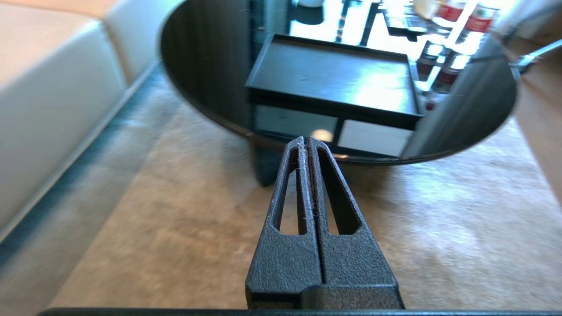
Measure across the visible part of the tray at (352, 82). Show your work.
Real size ~ 36.2 cm
Edges: (253, 66), (415, 93)
Size in the image = sqrt((415 - 253)**2 + (93 - 66)**2) = 164 px
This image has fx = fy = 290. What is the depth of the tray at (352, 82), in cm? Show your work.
Distance from the camera = focal length * real size / size in the image = 290 * 36.2 / 164 = 64.0 cm
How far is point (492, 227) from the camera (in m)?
0.925
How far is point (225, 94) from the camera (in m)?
0.588
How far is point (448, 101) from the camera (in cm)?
61.9
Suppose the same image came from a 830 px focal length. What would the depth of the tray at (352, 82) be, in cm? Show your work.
Distance from the camera = focal length * real size / size in the image = 830 * 36.2 / 164 = 183.2 cm
